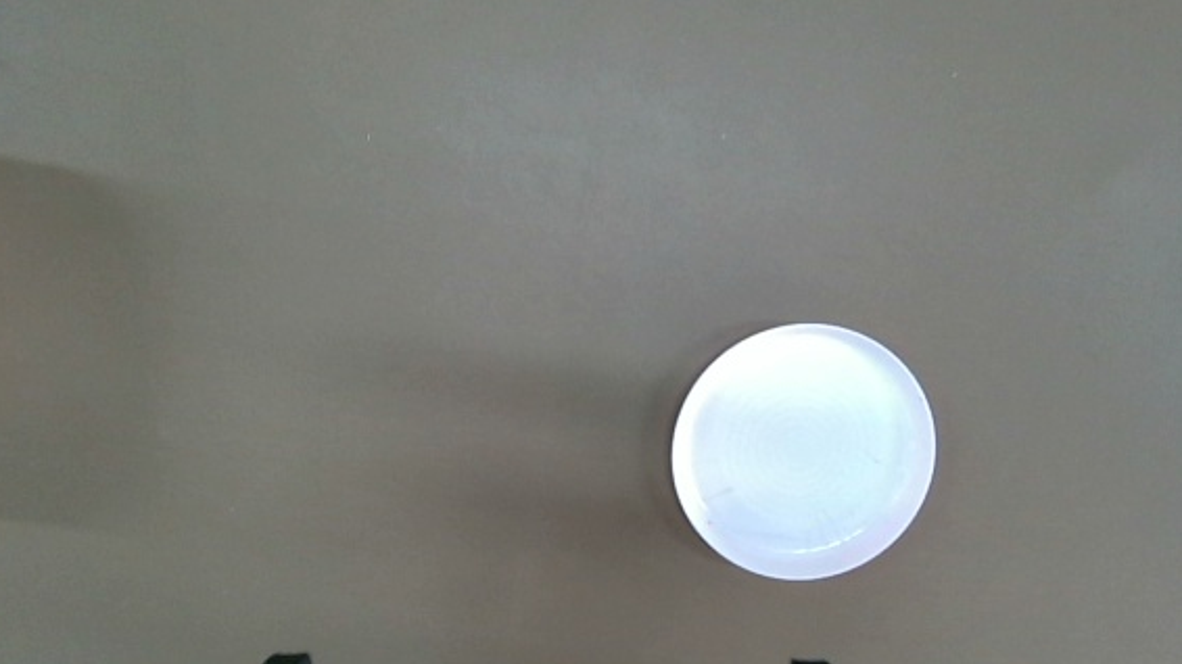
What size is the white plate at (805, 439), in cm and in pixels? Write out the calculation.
Physical size ≈ 18.6 cm
Edge pixels: (673, 452), (934, 452)
Size in pixels = 934 - 673 = 261 px
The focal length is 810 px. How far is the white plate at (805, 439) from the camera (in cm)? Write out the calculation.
Depth = focal length * physical size / size in pixels = 810 * 18.6 / 261 = 57.7 cm
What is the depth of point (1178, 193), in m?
0.56
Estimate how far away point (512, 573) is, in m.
0.60
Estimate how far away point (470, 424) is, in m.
0.58
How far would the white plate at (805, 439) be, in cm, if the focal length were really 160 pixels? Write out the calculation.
Depth = focal length * physical size / size in pixels = 160 * 18.6 / 261 = 11.4 cm
